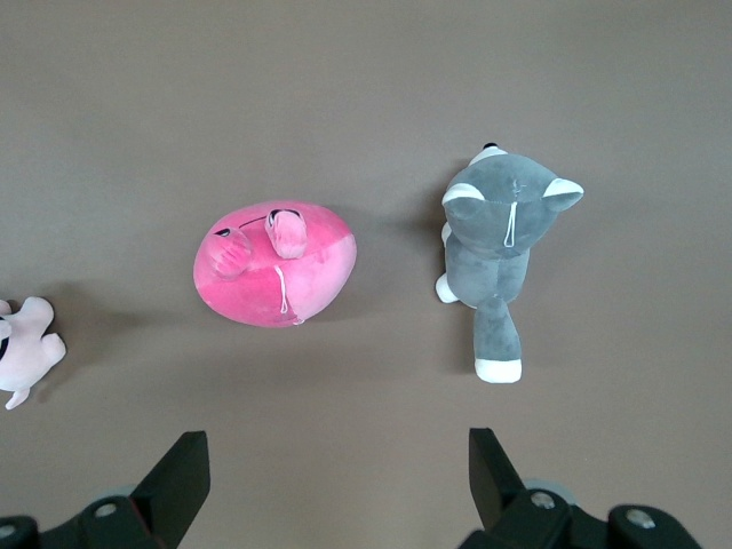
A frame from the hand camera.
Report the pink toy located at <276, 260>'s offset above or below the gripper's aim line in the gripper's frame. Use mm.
It's 43 millimeters up in the gripper's frame.

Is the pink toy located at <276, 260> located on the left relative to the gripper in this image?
yes

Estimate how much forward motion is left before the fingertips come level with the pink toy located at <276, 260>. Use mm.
Roughly 284 millimeters ahead of the tips.

